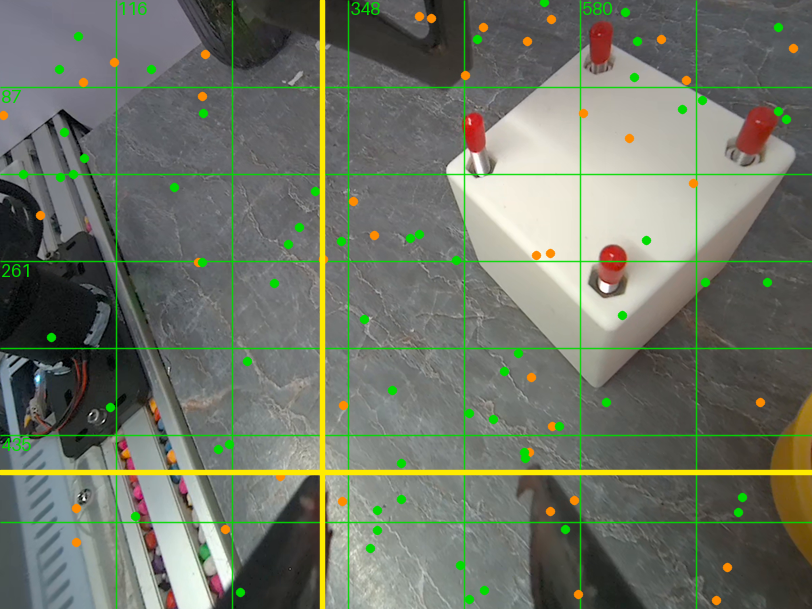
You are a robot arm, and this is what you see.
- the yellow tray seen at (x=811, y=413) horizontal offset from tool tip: right 15.5 cm
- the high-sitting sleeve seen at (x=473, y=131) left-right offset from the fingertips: right 2.0 cm
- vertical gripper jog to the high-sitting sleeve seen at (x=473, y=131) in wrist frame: up 4.0 cm
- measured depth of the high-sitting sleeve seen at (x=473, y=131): 20.2 cm
